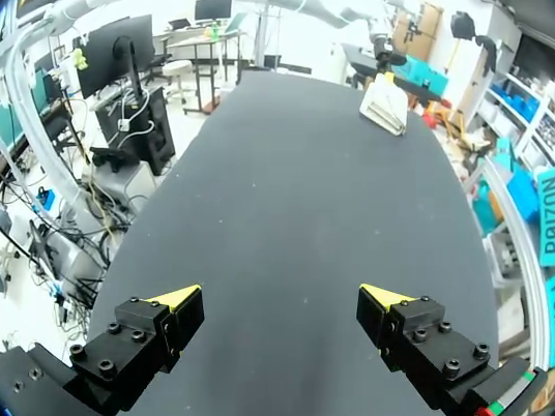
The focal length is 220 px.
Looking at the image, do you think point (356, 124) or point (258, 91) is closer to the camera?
point (356, 124)

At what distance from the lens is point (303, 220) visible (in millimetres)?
330

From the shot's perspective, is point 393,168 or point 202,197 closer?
point 202,197

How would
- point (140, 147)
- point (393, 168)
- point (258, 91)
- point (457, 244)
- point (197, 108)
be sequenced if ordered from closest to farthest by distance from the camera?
point (457, 244) < point (393, 168) < point (258, 91) < point (140, 147) < point (197, 108)

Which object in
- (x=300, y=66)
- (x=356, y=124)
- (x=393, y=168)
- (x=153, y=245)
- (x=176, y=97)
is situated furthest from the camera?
(x=300, y=66)

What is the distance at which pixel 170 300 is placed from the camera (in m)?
0.086

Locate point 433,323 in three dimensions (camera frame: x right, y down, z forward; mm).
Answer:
(61, 45, 61)

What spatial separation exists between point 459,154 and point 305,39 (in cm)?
259.2

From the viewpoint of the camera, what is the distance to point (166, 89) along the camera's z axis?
2.297m

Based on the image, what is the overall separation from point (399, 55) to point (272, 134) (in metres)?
0.561

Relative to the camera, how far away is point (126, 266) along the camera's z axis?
0.249 m

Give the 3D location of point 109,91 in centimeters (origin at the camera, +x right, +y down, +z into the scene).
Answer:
(-111.6, -76.8, 97.5)

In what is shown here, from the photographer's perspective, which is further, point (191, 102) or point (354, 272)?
point (191, 102)

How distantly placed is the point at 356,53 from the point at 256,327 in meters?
1.930

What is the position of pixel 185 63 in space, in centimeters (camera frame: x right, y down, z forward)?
(-99.8, -156.3, 185.0)

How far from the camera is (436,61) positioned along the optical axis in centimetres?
205.3

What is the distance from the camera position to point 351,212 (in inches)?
13.77

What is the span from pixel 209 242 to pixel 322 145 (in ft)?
1.025

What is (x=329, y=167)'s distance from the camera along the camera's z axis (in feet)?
1.355

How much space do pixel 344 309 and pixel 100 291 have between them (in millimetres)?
337

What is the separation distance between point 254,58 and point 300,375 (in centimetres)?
218.4

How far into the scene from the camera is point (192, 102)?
2.039 m

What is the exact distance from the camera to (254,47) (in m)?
1.587
